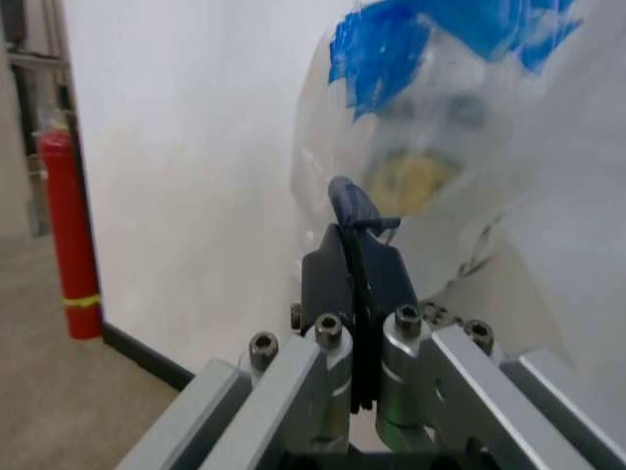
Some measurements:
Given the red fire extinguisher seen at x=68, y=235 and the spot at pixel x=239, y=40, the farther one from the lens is the red fire extinguisher seen at x=68, y=235.
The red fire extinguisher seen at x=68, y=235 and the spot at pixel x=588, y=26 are forty-one inches apart.
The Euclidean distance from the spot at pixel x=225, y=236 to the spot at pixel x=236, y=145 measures five inches.
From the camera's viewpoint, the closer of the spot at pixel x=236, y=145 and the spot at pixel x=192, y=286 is the spot at pixel x=236, y=145.
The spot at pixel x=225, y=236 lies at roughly twenty-three inches from the camera.
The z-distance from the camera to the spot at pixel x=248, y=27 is nineteen inches.
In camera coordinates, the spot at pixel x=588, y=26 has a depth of twelve inches.
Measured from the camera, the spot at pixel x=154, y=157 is twenty-five inches away.
